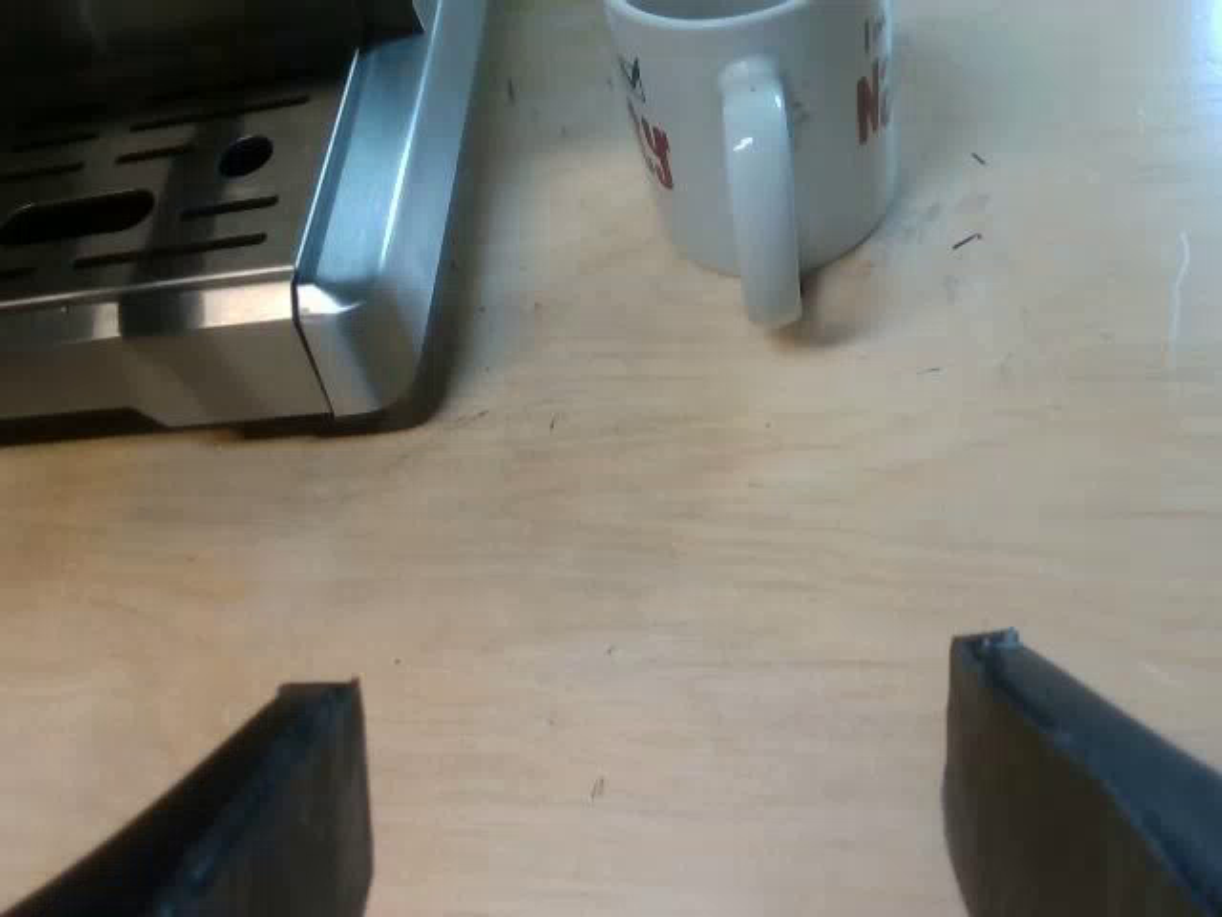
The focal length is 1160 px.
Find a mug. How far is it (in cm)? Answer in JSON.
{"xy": [764, 115], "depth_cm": 29.8}
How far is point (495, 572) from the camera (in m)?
0.335
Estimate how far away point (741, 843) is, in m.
0.277
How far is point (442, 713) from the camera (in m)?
0.314
